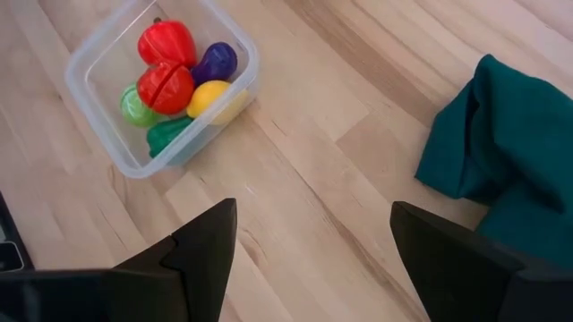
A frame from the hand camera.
**Give the lateral move that would center the gripper on the darker green toy located at (164, 132).
A: 13.1 cm left
B: 13.1 cm right**
A

**how much distance between gripper fingers and the toy tomato located at (166, 44)
A: 27.0 cm
B: 14.2 cm**
A

**Estimate the distance between the camera and the darker green toy located at (164, 132).
A: 57.2 cm
B: 28.9 cm**
B

